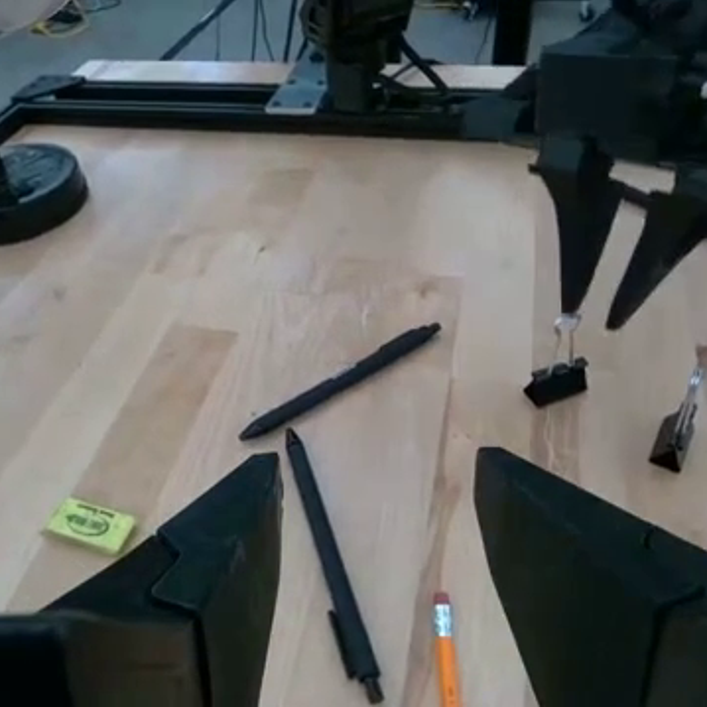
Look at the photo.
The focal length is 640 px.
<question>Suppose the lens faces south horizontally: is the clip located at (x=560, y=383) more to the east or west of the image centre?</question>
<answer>west</answer>
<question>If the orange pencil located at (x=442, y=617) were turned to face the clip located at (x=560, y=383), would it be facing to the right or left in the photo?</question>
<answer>right</answer>
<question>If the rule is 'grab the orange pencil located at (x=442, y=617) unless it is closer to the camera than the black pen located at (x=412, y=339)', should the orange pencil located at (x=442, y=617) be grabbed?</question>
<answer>no</answer>
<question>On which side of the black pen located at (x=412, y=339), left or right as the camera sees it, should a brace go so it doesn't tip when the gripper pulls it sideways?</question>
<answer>left</answer>
